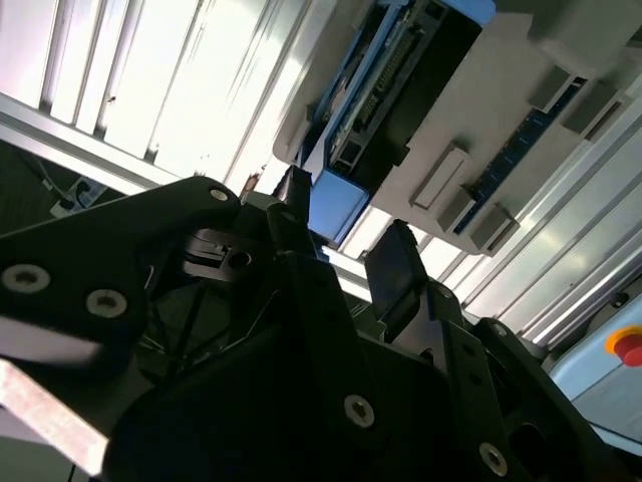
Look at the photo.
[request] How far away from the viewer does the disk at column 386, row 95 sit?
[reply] ~14.3 cm
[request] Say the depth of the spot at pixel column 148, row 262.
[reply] ~8.6 cm
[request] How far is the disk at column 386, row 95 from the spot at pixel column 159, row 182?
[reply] ~23.9 cm
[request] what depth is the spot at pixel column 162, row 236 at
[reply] ~8.7 cm
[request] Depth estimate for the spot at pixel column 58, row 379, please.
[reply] ~6.1 cm
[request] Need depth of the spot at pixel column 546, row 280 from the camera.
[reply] ~38.3 cm
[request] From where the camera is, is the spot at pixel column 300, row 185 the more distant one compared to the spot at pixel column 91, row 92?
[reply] no
